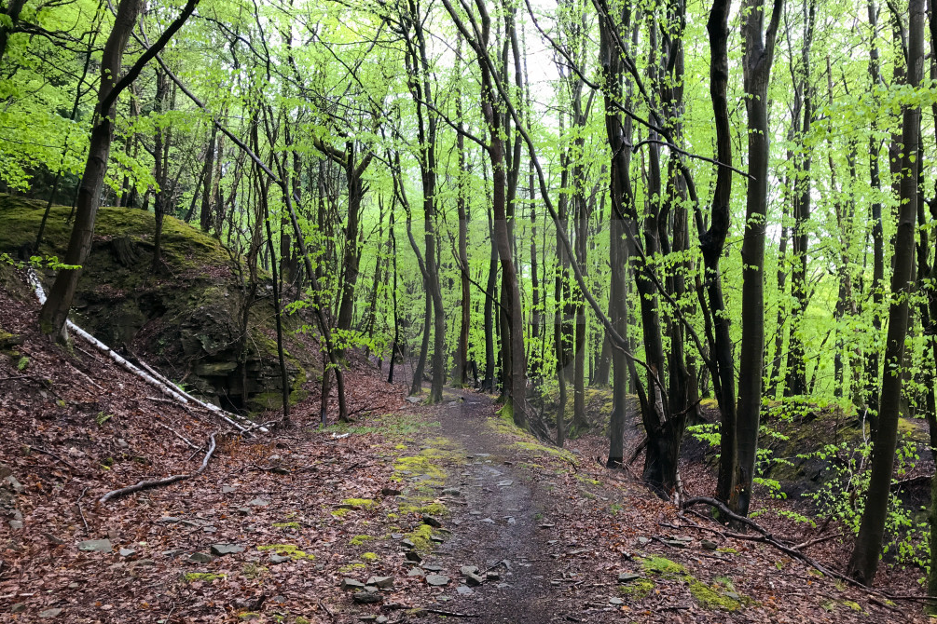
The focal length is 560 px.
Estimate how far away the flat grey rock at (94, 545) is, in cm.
496.5
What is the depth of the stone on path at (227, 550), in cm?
514.5
